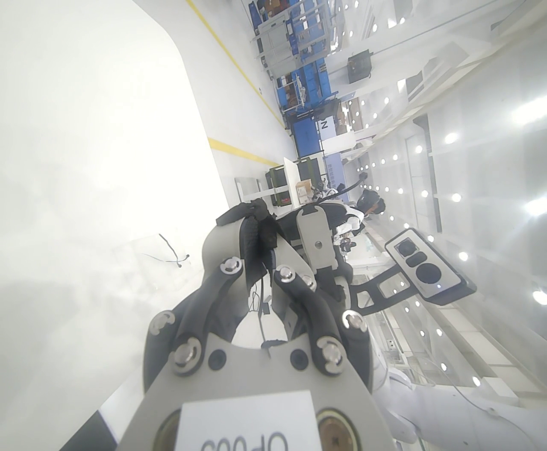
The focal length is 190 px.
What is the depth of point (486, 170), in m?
3.788
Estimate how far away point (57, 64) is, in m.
0.233
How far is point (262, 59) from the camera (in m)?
4.426
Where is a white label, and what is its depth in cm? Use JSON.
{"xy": [280, 422], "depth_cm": 4.7}
